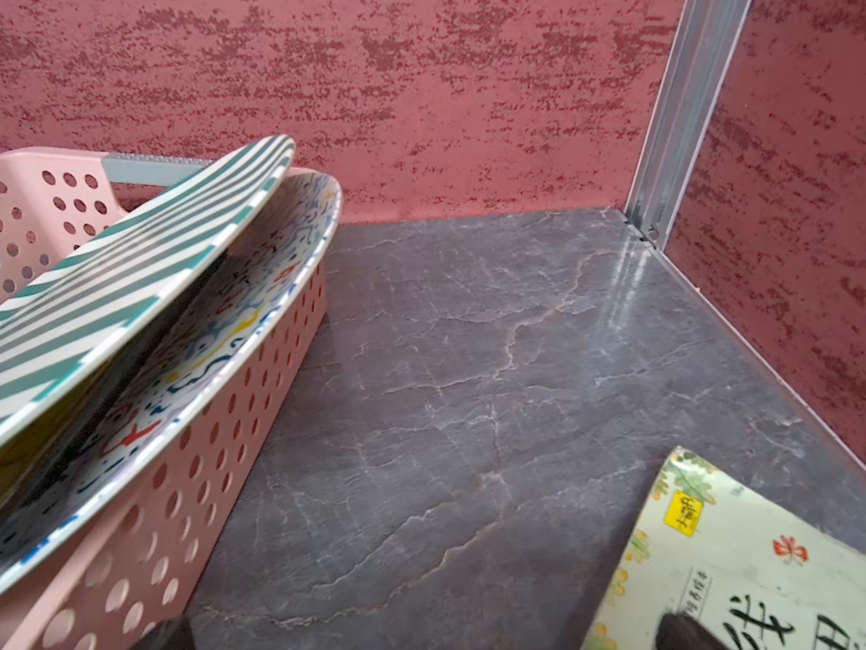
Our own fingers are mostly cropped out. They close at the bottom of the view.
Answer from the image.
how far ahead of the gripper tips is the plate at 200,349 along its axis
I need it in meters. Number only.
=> 0.068
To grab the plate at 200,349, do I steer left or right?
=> left
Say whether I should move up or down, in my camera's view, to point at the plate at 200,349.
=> up
